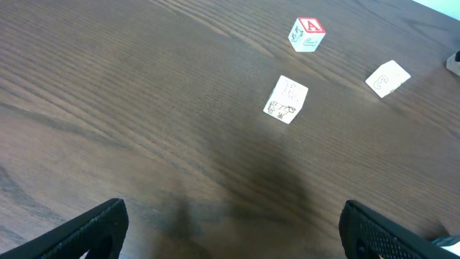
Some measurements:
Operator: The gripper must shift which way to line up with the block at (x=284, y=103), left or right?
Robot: Right
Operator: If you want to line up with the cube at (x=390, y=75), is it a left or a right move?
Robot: Right
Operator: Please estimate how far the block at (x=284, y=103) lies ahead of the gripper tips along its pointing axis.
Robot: 137 millimetres
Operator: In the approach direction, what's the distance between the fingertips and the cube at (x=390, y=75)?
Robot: 209 millimetres
